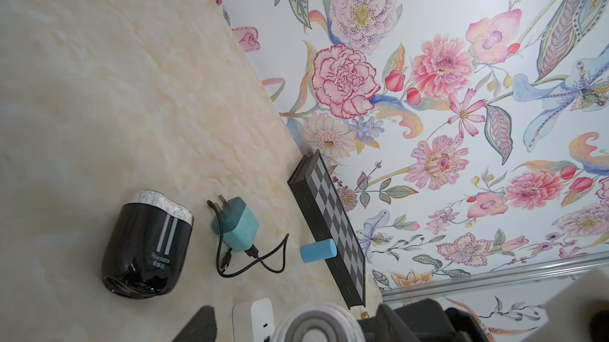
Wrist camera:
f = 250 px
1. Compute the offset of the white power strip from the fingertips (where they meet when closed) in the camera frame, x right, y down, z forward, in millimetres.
(-44, 86, 163)
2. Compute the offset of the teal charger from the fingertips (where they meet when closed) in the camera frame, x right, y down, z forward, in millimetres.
(-61, -1, 184)
